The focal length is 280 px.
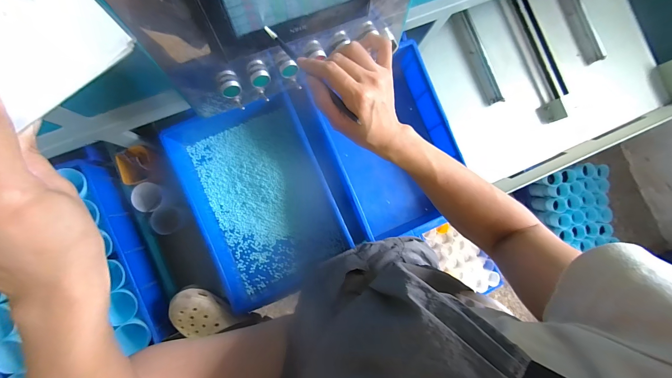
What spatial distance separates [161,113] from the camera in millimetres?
525

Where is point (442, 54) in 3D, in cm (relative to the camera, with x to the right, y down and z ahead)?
(30.1, -37.9, 80.0)

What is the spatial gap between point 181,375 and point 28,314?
0.177m

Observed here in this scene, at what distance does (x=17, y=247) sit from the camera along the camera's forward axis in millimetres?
160

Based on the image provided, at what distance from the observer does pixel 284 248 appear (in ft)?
2.201

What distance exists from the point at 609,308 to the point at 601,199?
1.299 m

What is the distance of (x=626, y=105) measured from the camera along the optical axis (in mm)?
923

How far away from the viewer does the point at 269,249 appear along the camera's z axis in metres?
0.662

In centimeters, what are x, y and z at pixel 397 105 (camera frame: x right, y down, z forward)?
(16.2, -21.9, 74.3)

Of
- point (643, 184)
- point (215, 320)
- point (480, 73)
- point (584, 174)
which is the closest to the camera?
point (215, 320)

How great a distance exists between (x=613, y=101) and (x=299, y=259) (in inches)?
45.27

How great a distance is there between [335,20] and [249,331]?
441 millimetres

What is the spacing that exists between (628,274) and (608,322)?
0.107ft

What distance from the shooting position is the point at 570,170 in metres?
1.143

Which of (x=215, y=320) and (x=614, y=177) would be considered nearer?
(x=215, y=320)

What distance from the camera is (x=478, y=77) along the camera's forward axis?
32.21 inches

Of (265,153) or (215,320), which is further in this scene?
(265,153)

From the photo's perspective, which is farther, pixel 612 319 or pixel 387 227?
pixel 387 227

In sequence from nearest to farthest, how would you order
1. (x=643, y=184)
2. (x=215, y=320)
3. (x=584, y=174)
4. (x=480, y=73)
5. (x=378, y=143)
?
(x=378, y=143)
(x=215, y=320)
(x=480, y=73)
(x=584, y=174)
(x=643, y=184)

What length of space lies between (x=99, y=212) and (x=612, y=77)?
1.521 meters

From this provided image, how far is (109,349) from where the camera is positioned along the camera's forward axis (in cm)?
20.4

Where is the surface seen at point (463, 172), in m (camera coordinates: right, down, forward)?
(0.155, -0.020, 0.344)

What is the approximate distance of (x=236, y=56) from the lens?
14.29 inches
